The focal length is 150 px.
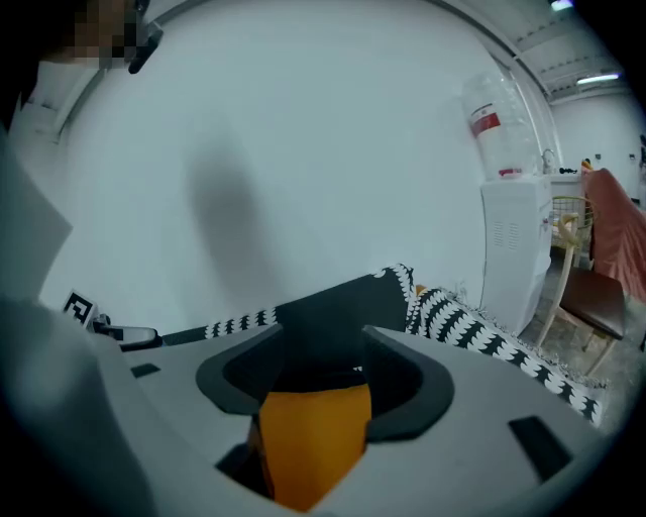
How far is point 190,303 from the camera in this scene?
444 millimetres

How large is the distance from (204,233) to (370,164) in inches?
22.33

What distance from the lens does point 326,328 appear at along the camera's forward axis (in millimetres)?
436

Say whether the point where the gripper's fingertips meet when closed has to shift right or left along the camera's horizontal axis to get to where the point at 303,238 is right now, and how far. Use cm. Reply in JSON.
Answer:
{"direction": "left", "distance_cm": 5.8}

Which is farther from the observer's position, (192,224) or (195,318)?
(195,318)

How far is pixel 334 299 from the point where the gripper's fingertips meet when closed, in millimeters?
356

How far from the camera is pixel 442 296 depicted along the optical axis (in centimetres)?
39.2

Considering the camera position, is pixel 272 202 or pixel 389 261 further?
pixel 389 261

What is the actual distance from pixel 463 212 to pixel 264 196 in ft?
2.462

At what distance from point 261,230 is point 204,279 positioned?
272 mm

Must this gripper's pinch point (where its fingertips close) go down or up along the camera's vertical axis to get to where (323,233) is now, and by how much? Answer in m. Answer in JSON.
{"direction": "up", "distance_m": 0.119}

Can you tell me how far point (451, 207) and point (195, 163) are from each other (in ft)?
3.028

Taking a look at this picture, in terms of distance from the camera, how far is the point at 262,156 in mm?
382

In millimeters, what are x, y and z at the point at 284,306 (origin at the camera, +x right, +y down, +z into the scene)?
(-132, 163, 466)

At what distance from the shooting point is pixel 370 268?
0.487 metres

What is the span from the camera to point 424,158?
1.403ft

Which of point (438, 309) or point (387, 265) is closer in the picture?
point (438, 309)

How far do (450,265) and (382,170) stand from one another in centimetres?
47.1

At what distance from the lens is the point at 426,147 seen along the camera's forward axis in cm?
42.0

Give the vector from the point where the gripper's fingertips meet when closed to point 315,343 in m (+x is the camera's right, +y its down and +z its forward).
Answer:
(-0.023, 0.219, 0.324)

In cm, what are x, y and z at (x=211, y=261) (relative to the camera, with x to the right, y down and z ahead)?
(-37.0, 1.7, 42.7)

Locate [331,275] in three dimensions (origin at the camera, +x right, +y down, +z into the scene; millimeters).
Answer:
(20, 61, 477)

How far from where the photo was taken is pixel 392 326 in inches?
16.96

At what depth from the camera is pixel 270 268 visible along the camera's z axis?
1.484 feet

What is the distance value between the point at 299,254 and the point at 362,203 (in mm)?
249
